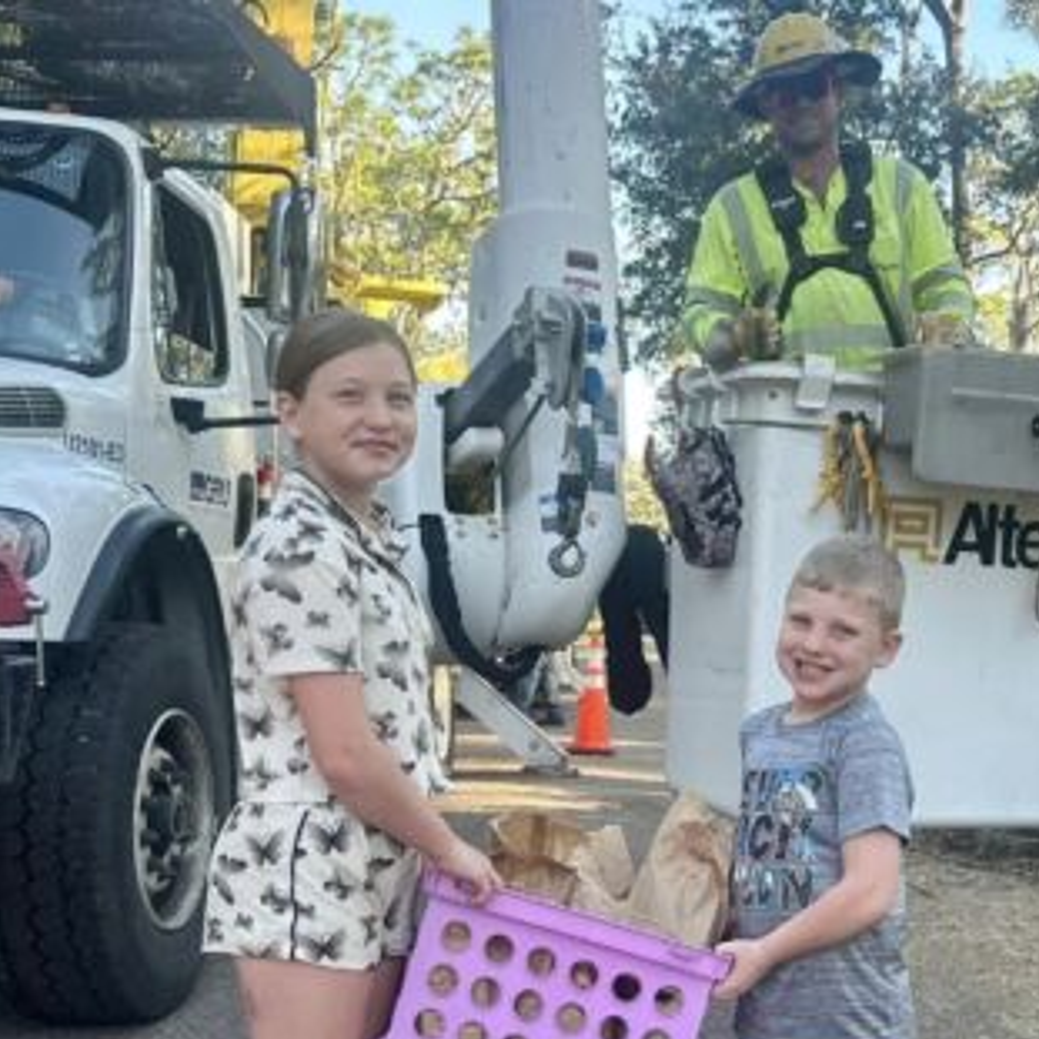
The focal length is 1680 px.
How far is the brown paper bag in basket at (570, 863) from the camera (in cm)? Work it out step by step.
Edges: (489, 847), (634, 874)
Real size: about 23.0 cm
Size in the image = sqrt((634 - 489)^2 + (874 - 847)^2) = 147 px
Depth = focal length * real size / size in the image = 1680 * 23.0 / 147 = 262.9 cm
